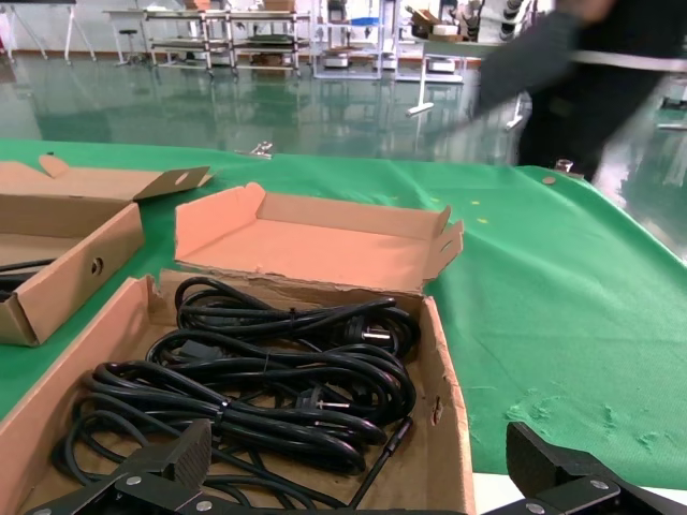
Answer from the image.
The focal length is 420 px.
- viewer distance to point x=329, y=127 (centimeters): 309.3
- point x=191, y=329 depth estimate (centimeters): 32.0
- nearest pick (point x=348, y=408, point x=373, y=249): point x=348, y=408
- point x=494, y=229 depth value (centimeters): 52.5
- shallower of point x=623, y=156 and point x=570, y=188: point x=570, y=188
